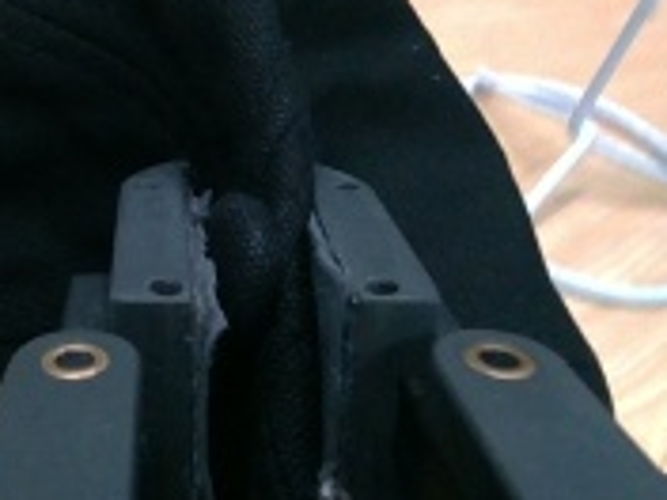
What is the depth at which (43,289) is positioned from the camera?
0.407 ft

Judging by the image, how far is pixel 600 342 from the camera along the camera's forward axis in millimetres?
330

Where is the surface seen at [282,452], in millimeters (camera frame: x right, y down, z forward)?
(-6, 21, 90)

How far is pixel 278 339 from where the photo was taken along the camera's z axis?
0.304 ft

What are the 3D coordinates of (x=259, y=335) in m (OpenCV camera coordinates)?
(-0.009, 0.009, 0.093)

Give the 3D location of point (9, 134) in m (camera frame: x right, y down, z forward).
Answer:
(-0.050, -0.018, 0.121)

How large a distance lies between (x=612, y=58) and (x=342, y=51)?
0.223 metres

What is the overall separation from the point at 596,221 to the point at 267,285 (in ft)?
1.016

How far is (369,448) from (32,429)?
3.7 cm

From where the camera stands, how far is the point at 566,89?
0.442 meters

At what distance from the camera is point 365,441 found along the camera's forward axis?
0.087m

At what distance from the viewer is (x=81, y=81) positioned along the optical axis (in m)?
0.119

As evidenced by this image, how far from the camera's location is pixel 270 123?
0.102 m

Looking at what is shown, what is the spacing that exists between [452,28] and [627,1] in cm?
14.1

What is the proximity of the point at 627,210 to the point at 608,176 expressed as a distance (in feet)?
0.071

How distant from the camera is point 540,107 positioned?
430mm

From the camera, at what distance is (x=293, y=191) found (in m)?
0.099
